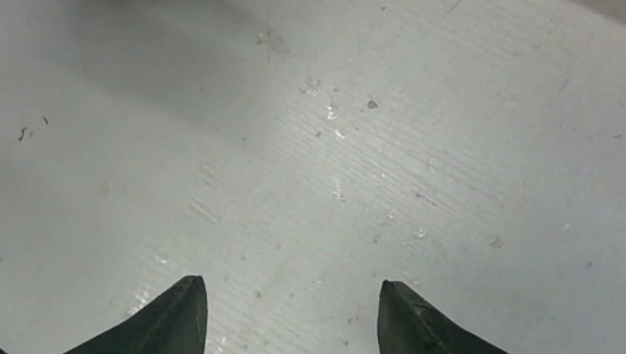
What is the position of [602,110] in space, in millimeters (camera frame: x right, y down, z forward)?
(141, -32, 285)

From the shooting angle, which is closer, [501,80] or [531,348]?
[531,348]

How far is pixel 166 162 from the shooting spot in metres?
0.315

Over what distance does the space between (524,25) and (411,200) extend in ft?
0.345

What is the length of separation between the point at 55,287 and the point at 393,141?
0.661 feet

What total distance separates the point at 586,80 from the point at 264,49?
16.5 cm

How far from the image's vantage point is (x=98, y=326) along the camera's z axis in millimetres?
306

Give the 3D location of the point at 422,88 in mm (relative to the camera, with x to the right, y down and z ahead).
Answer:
(56, -45, 300)

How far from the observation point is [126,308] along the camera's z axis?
305mm

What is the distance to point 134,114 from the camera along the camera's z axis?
1.058 feet

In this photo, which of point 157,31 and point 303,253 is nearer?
point 303,253

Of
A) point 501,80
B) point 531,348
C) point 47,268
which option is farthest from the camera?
point 47,268

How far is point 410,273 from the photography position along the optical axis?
0.286 m

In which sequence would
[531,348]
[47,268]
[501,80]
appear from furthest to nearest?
[47,268], [501,80], [531,348]

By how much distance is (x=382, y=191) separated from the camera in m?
0.295

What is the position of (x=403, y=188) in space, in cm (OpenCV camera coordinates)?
(4.6, 0.6, 29.3)

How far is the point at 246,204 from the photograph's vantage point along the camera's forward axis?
30.4cm

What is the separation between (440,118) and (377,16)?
2.54 inches

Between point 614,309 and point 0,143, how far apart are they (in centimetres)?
34.1

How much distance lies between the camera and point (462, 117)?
0.295 meters

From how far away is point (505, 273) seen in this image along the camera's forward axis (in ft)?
0.915

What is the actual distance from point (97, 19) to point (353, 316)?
0.222 metres

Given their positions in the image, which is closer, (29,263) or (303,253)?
(303,253)
